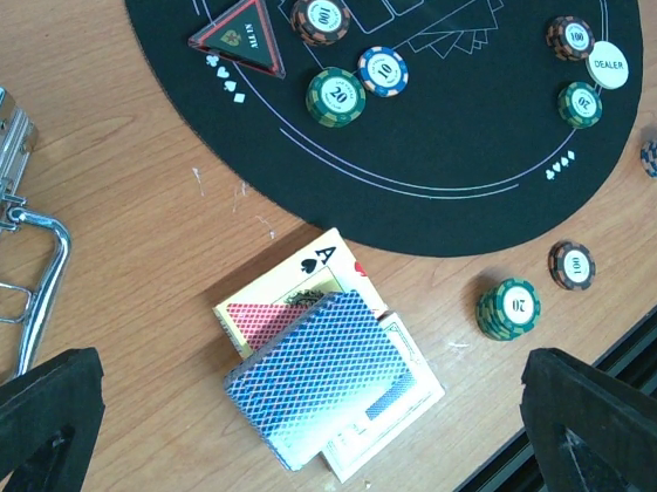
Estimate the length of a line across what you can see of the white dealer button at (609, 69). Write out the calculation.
Actual size ≈ 4.7 cm
Opposite edges: (595, 42), (618, 87)
Size in the image = sqrt((618 - 595)^2 + (87 - 42)^2) = 51 px
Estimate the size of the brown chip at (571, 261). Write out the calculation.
Actual size ≈ 3.9 cm
Opposite edges: (571, 241), (571, 289)
Size in the image = 289 - 241 = 48 px
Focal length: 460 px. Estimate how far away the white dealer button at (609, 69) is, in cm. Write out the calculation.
Depth = focal length * actual size / size in the image = 460 * 4.7 / 51 = 42.4 cm
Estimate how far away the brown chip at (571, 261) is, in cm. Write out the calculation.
Depth = focal length * actual size / size in the image = 460 * 3.9 / 48 = 37.4 cm
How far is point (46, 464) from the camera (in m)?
0.080
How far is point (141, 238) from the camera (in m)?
0.285
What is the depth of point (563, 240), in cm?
38.0
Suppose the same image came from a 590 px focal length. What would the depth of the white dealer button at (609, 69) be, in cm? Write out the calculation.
Depth = focal length * actual size / size in the image = 590 * 4.7 / 51 = 54.4 cm
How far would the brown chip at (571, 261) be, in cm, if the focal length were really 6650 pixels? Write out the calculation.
Depth = focal length * actual size / size in the image = 6650 * 3.9 / 48 = 540.3 cm
